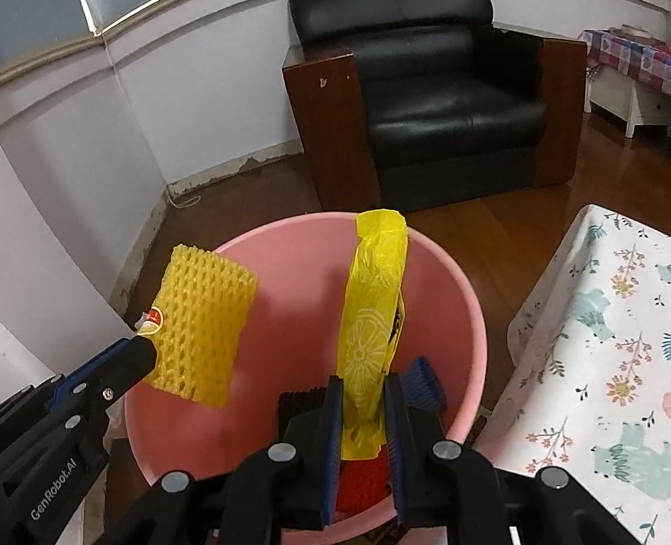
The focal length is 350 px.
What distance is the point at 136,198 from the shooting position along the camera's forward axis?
1355 millimetres

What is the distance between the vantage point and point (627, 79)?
3.512 ft

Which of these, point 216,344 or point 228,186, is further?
point 228,186

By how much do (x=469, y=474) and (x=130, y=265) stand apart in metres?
1.452

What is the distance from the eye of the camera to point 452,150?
89.6 centimetres

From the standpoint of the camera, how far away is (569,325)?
0.176m

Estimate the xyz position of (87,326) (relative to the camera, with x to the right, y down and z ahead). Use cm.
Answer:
(-62.1, 11.9, 70.3)

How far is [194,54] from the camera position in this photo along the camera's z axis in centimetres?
124.5

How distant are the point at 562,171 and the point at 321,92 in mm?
844

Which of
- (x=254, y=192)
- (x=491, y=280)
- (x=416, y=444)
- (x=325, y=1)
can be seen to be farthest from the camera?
(x=254, y=192)

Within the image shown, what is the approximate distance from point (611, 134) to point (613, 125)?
161 millimetres

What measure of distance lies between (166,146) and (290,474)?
5.935 feet

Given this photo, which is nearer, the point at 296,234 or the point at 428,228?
the point at 296,234

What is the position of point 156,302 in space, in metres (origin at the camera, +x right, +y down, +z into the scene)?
(-0.095, 0.014, 0.168)

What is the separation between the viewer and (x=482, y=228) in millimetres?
980

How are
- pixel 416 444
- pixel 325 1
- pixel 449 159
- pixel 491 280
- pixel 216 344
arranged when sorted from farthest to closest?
pixel 325 1, pixel 449 159, pixel 491 280, pixel 216 344, pixel 416 444

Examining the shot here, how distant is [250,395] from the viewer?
1.027 feet

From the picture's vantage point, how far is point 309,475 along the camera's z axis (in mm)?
70

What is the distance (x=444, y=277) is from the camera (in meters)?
0.199

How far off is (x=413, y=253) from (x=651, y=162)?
5.571 ft

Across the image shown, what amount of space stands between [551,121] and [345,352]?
3.618 feet

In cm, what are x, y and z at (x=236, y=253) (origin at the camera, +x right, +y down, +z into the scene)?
(-7.8, -1.5, 26.9)

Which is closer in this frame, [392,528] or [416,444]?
[416,444]
